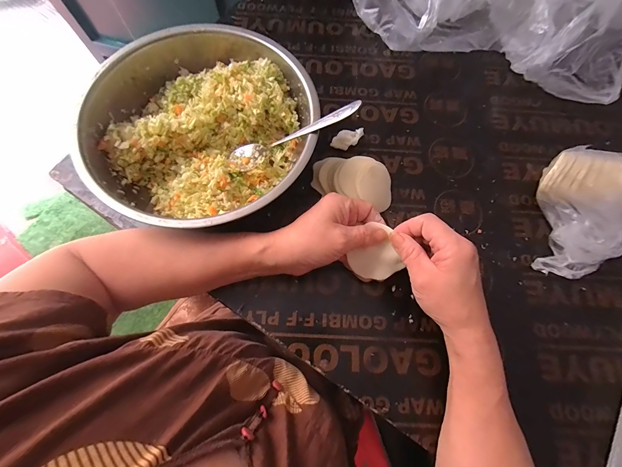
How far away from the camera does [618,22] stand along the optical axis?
0.34 metres

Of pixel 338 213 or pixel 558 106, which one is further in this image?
pixel 558 106

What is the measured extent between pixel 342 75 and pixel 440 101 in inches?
5.91

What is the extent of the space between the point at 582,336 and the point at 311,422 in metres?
0.32

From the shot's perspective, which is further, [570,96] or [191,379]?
[570,96]

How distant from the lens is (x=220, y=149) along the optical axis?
1.158ft

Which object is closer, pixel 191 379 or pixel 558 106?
pixel 191 379

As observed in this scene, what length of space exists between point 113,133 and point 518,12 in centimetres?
55.8

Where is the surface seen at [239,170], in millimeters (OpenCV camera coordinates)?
(-88, -77, 342)

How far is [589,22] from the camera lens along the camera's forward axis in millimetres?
343

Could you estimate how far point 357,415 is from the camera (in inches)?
18.38

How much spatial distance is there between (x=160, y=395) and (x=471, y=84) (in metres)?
0.53

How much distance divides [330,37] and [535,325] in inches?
19.21

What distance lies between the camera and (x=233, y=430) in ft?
0.66

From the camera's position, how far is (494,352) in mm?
240

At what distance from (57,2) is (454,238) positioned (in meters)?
1.13

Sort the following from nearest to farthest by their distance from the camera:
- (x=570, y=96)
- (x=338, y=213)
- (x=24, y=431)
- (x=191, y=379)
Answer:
(x=24, y=431)
(x=191, y=379)
(x=338, y=213)
(x=570, y=96)

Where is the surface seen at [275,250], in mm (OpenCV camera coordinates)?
(-34, 16, 265)

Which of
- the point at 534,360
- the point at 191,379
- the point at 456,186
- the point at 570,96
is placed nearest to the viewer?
the point at 191,379

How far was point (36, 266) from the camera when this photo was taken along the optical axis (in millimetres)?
248

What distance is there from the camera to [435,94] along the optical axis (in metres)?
0.42

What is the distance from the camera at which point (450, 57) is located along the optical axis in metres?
0.43

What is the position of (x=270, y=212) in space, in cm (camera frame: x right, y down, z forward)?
(-5.1, -2.6, 35.3)
